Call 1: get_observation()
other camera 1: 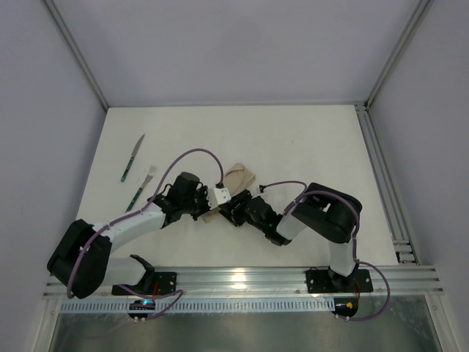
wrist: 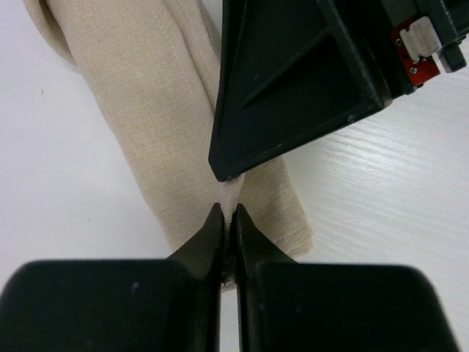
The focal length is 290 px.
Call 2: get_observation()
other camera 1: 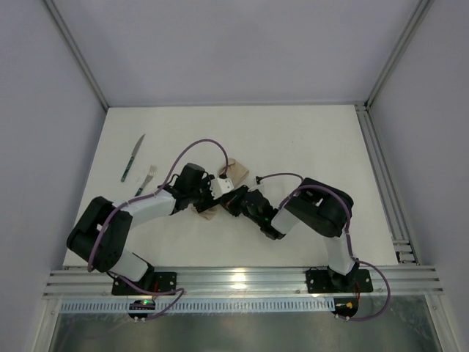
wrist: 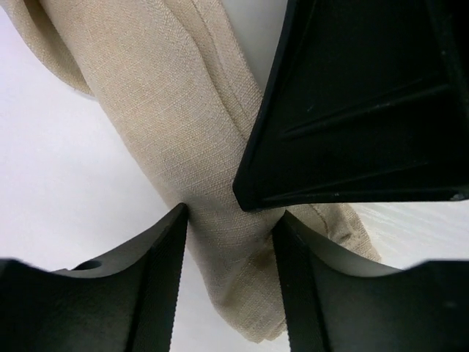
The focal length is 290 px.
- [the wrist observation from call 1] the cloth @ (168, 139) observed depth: 7.3 inches
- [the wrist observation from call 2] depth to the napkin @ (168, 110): 5.6 inches
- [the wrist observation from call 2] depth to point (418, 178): 2.6 inches
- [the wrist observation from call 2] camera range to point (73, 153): 7.3 inches
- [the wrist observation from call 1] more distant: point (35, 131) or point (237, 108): point (35, 131)
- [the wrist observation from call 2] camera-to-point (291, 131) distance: 3.3 inches
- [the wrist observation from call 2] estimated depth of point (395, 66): 2.4 inches
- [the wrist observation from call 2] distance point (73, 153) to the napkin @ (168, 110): 3.4 inches
